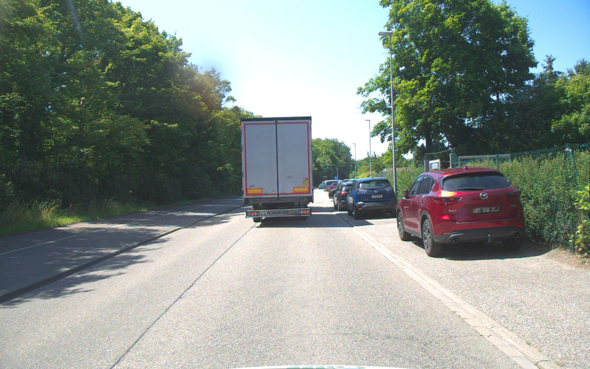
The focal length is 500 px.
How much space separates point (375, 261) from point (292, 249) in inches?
95.4

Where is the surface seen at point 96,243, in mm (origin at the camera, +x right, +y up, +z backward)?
(-5809, -1681, -14208)

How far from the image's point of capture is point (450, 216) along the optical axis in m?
9.27

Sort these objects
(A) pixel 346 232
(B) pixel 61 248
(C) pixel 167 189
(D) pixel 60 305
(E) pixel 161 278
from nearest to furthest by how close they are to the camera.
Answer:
(D) pixel 60 305
(E) pixel 161 278
(B) pixel 61 248
(A) pixel 346 232
(C) pixel 167 189

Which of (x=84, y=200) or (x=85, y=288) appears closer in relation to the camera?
(x=85, y=288)

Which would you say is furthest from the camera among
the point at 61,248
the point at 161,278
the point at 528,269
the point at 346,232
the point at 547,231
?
the point at 346,232

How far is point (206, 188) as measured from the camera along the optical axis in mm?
50953

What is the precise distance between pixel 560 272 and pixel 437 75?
29.0 m

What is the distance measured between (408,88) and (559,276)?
25641 mm

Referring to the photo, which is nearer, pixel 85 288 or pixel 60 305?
pixel 60 305

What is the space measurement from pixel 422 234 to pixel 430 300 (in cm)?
418

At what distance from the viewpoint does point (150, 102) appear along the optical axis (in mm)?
33302

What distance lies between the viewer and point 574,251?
337 inches

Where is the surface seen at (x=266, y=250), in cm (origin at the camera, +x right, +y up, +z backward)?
(-75, -150, -1128)

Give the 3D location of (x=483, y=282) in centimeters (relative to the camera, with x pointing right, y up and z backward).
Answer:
(268, -141, -724)

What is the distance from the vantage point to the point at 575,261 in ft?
26.5

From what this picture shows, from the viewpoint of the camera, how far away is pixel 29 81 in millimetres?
15702

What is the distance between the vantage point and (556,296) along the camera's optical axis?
242 inches

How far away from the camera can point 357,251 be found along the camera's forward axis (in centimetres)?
1093

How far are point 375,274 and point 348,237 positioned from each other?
214 inches

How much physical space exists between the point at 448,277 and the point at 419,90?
2378 cm

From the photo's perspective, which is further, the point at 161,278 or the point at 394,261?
the point at 394,261

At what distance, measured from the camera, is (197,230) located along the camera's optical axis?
59.7 feet
